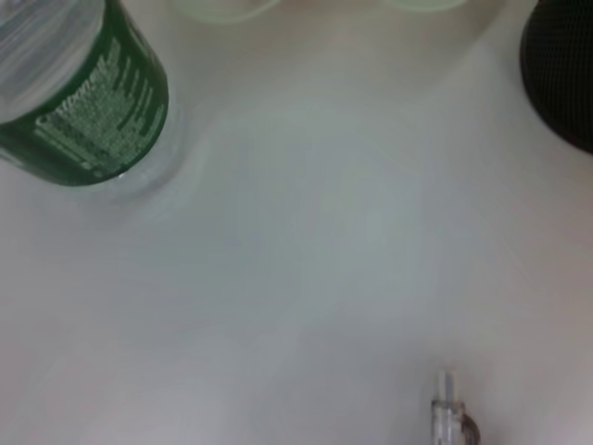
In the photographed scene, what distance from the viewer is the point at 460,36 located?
0.722 feet

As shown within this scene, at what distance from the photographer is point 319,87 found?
8.65 inches

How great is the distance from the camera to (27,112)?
0.136 m

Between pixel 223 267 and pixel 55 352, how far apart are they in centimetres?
6.7

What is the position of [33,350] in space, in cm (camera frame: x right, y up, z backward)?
(-9.7, -4.6, -20.5)

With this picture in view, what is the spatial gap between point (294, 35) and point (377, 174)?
0.067 meters

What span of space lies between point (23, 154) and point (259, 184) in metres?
0.084

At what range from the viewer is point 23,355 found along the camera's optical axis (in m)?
0.205

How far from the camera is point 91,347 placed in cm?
20.4

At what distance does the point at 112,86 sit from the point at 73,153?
0.91 inches

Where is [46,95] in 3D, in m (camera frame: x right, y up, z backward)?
(-0.061, 0.031, -0.135)

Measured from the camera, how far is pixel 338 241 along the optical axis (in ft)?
0.676

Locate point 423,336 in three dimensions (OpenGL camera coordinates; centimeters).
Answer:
(4.2, -3.9, -19.6)

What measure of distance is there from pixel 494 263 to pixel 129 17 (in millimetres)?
144

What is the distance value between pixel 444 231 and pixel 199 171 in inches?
3.72

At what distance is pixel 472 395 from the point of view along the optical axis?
19.1 cm

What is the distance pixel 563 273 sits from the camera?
198 millimetres

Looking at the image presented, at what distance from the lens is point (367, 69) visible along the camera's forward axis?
0.220 meters
